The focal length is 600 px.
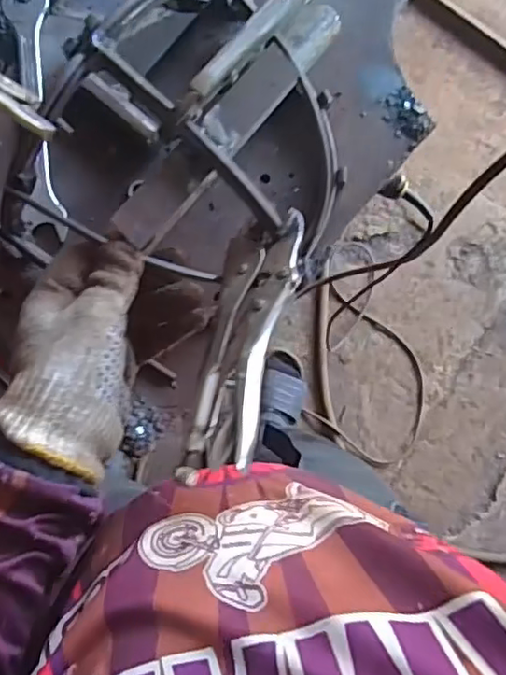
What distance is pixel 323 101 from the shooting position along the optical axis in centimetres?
45.0

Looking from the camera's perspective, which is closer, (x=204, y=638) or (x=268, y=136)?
(x=204, y=638)

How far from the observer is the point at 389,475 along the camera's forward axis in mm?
1338

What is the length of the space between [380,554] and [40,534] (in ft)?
0.546

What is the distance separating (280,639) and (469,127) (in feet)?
4.434

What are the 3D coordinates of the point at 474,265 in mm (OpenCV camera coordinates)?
(475, -163, 1380)

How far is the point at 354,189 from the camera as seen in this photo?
1.524 ft

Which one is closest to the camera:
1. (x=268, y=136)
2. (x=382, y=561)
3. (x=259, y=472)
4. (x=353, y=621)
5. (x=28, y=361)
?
(x=353, y=621)

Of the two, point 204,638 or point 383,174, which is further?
point 383,174

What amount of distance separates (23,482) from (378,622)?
0.569 ft

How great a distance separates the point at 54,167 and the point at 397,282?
3.358 ft

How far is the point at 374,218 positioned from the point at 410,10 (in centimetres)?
48.4

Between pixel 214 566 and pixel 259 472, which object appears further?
pixel 259 472

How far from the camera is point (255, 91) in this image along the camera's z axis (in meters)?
0.367

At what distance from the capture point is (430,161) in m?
1.384

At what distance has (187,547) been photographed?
1.022ft

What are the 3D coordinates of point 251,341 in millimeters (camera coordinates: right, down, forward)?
(-2, 1, 349)

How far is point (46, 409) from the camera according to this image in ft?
1.013

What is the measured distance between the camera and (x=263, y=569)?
11.41 inches

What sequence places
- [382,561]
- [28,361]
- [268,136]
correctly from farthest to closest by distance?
[268,136] > [28,361] > [382,561]

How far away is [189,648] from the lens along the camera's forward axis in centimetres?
26.9

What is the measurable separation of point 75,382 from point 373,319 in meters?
1.096

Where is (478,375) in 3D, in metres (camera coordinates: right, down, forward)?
(0.481, 0.077, 1.396)
